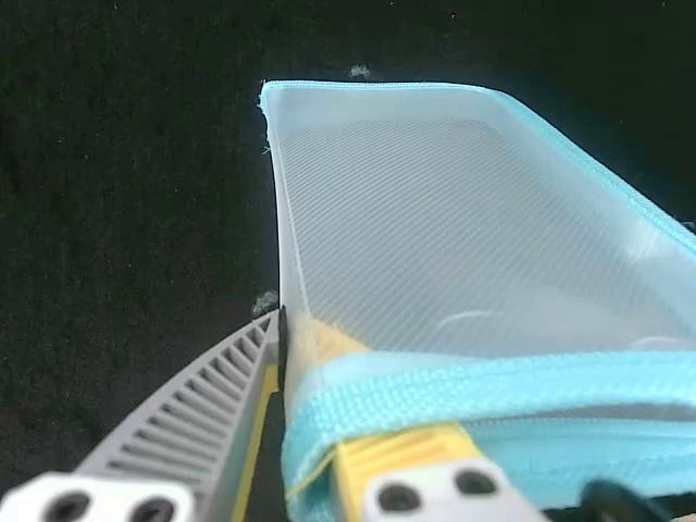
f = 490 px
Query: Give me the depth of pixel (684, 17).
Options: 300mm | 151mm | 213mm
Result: 300mm
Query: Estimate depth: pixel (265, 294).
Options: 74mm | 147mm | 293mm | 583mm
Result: 293mm
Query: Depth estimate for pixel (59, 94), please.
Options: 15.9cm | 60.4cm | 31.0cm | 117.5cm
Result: 31.0cm
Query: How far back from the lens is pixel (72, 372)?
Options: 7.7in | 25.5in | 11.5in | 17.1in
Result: 11.5in
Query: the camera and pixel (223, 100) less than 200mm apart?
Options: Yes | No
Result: No
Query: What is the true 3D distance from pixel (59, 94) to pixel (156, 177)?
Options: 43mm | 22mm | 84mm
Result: 84mm
